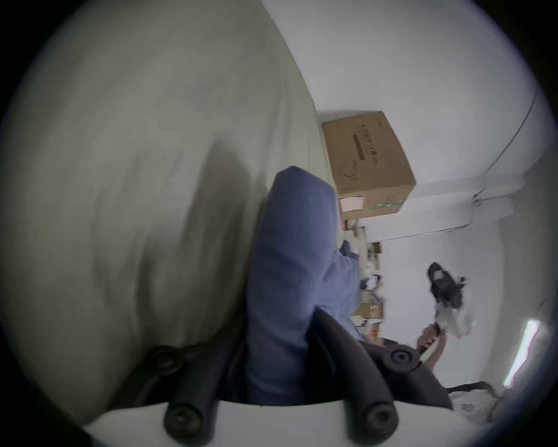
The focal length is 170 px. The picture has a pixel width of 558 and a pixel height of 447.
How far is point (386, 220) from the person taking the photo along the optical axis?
2542mm

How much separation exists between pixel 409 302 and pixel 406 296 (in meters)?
0.122

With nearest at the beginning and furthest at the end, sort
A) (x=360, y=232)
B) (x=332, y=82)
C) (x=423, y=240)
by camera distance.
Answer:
(x=332, y=82), (x=360, y=232), (x=423, y=240)

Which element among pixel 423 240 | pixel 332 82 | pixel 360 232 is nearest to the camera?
pixel 332 82

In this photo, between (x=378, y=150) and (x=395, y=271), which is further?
(x=395, y=271)

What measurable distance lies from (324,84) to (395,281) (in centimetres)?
294.7

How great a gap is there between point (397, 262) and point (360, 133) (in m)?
2.472

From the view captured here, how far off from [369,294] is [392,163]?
1.370 metres

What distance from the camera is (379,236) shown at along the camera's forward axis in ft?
8.559

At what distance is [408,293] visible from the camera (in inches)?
82.88

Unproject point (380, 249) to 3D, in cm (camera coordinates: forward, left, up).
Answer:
(262.8, -184.7, -45.4)

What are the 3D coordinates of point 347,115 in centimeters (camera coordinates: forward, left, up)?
(95.7, -49.1, 77.7)

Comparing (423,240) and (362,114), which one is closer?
(362,114)

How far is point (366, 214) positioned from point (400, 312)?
2.292 m

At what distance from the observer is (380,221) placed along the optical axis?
2584 millimetres

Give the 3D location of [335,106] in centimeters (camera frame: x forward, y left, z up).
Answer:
(88.8, -37.7, 78.8)

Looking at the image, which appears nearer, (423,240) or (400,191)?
(400,191)

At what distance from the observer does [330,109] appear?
0.914m

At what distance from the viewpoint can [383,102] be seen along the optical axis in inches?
30.52

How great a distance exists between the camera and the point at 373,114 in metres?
0.893

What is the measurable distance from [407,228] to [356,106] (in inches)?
97.82

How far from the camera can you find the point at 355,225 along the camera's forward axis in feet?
4.797

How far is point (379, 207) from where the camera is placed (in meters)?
1.028
